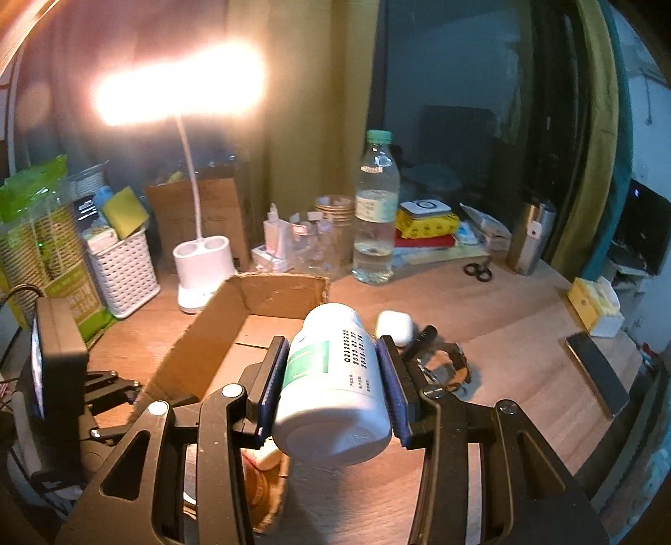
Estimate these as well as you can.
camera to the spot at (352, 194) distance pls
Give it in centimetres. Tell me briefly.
Along the camera's viewing axis, the spot at (352, 194) is 50.2 cm out.

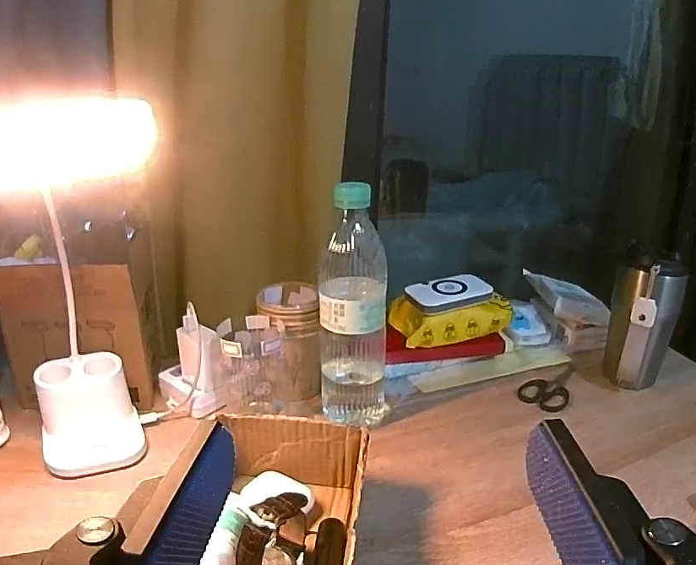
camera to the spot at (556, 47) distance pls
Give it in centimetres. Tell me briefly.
Along the camera's viewing axis, the spot at (556, 47) is 82.2 cm out.

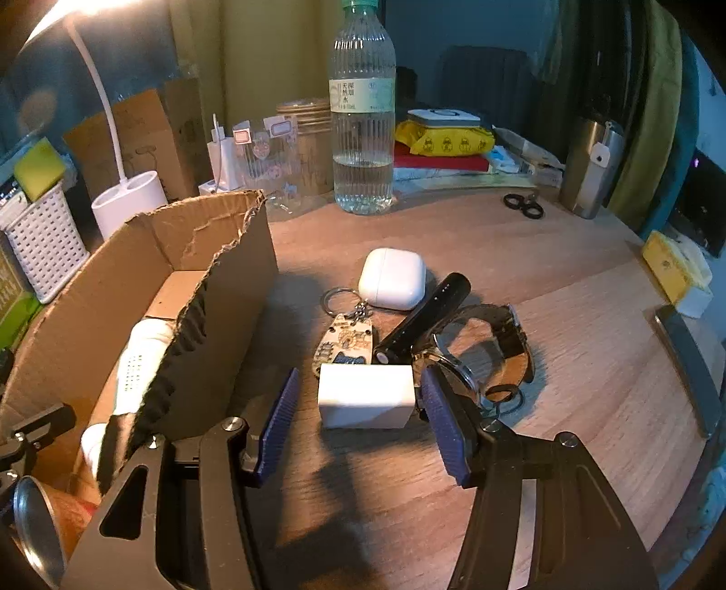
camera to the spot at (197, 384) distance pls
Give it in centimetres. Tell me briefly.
Along the camera's viewing axis, the spot at (197, 384) is 9.8 cm out.

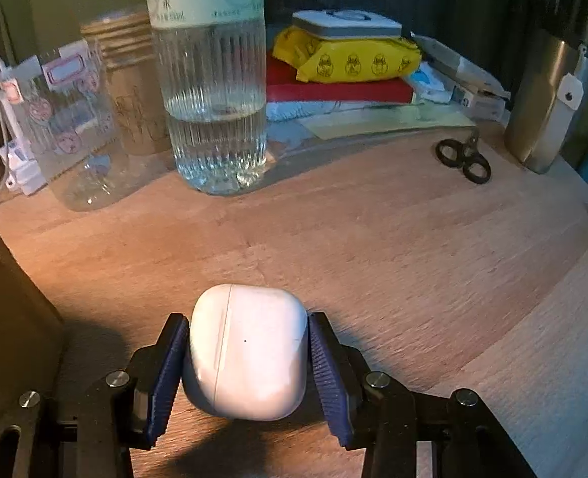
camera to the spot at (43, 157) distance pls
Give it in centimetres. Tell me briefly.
Along the camera's viewing axis, the spot at (43, 157) is 13.7 cm out.

